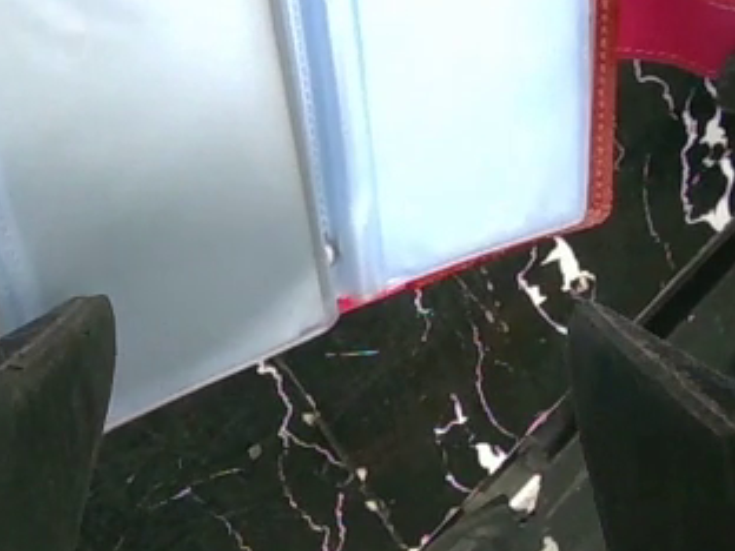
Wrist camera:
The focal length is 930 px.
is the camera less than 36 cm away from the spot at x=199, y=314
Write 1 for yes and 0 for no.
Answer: 1
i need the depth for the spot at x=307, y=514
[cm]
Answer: 22.2 cm
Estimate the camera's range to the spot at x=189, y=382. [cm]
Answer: 17.5 cm
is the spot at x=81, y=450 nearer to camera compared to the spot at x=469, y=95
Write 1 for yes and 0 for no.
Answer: 1
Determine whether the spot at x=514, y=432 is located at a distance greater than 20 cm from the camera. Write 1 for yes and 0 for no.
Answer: 1
